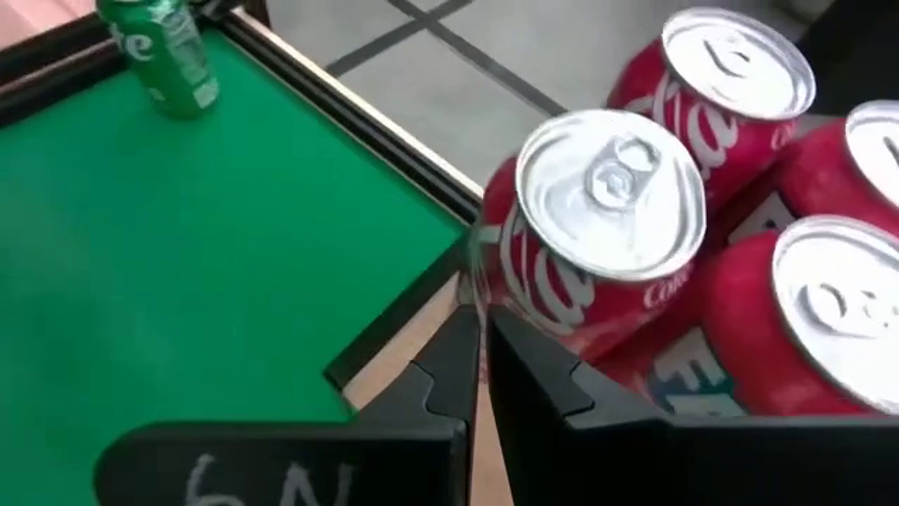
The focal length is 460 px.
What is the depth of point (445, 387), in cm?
6.6
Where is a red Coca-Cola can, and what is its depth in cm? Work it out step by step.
Location: (719, 79)
Opposite edges: (662, 35), (775, 154)
Apparent span = sqrt((775 - 662)^2 + (154 - 35)^2) = 164 px
True span: about 5.7 cm
Distance = focal length * true span / apparent span = 460 * 5.7 / 164 = 16.0 cm
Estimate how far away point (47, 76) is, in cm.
44.3
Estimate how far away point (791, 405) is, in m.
0.112
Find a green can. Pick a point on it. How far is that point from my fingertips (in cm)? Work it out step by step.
Where the fingertips would meet: pixel (491, 326), depth: about 10.9 cm
Green can: pixel (151, 23), depth: about 36.2 cm
Ahead = object depth - fingertip depth = 36.2 - 10.9 = 25.3 cm
Right of the fingertips: about -24.8 cm
Down from the fingertips: about -19.9 cm
Distance = sqrt(ahead^2 + right^2 + down^2) = sqrt(25.3^2 + (-24.8)^2 + (-19.9)^2) = 40.6 cm
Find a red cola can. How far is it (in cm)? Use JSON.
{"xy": [835, 170], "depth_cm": 14.5}
